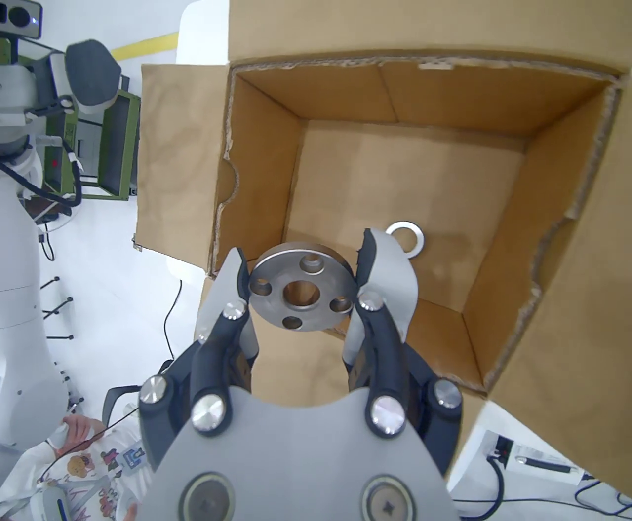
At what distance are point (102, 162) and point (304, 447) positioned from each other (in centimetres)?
201.4

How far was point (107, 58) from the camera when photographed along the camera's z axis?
18.5 cm

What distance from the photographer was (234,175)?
27.6 centimetres

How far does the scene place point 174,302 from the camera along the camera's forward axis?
62.12 inches

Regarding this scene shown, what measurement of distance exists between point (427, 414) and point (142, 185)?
357 mm

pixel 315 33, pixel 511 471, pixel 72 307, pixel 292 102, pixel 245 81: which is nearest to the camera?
pixel 315 33

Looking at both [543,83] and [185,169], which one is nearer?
[543,83]

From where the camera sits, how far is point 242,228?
311 millimetres

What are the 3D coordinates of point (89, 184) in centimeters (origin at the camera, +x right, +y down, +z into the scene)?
(-140.9, -45.3, 149.4)

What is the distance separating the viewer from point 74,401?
8.421 feet

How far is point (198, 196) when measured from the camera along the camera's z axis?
27.1 centimetres

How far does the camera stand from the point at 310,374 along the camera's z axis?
0.229 metres

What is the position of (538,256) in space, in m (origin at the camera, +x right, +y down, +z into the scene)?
(0.173, 0.003, 0.160)

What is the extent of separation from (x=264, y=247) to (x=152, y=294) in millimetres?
1697

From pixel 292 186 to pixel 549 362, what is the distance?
0.360 meters

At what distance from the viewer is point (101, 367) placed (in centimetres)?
218.6

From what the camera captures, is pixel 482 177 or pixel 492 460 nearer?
pixel 482 177

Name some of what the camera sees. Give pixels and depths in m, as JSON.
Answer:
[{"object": "washer", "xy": [406, 238], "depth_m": 0.316}, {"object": "flange", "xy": [301, 295], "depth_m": 0.117}, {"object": "open box", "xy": [256, 163], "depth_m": 0.299}]
